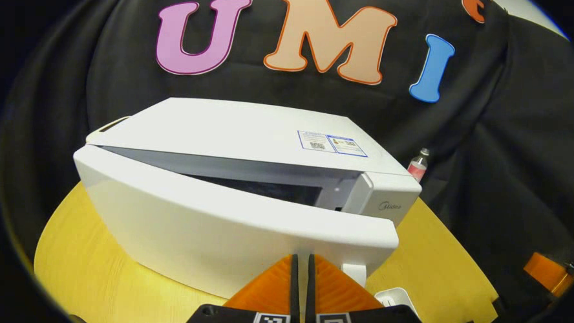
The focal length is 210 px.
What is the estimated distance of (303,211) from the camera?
0.423 ft

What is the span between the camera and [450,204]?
73.8 cm

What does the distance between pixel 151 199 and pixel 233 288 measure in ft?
0.45

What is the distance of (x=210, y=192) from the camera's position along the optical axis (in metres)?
0.13

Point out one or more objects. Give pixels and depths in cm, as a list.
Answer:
- white microwave [253,127]: 25.4 cm
- white handle [355,272]: 12.2 cm
- bottle [419,164]: 52.6 cm

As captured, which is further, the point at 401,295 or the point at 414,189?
the point at 401,295

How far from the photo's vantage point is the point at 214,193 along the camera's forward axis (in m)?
0.13

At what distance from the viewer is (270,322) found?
0.06 meters

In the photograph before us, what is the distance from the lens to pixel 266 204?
129 mm

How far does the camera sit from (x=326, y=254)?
12.3 cm

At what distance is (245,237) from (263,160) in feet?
0.27

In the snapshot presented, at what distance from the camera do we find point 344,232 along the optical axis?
0.388 feet

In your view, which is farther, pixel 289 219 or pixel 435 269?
pixel 435 269

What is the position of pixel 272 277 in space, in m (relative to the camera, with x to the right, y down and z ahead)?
(-0.010, 0.076, 0.103)

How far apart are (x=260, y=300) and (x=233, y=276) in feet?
0.30

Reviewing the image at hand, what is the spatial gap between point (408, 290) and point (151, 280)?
466mm

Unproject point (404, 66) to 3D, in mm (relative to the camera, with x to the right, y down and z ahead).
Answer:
(347, -335, 489)

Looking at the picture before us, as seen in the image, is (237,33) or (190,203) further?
(237,33)
